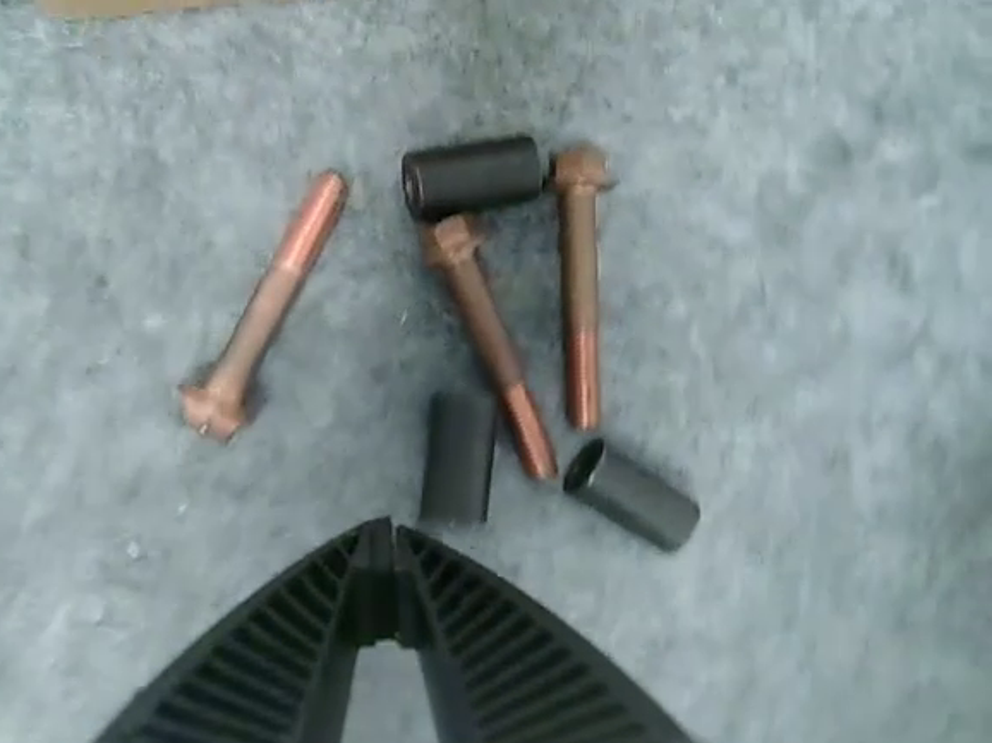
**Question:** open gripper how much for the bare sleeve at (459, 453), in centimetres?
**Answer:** Probably around 1.5 centimetres.

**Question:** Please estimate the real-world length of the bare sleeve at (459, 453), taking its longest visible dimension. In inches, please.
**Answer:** I make the bare sleeve at (459, 453) about 1.3 inches.

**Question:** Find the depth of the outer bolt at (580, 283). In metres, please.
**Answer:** Estimated at 0.181 metres.

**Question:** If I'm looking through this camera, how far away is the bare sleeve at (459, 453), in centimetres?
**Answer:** Close to 17.9 centimetres.

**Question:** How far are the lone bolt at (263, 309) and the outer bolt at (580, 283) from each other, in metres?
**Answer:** About 0.073 metres.

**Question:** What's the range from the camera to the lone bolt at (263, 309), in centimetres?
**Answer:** Estimated at 17.0 centimetres.

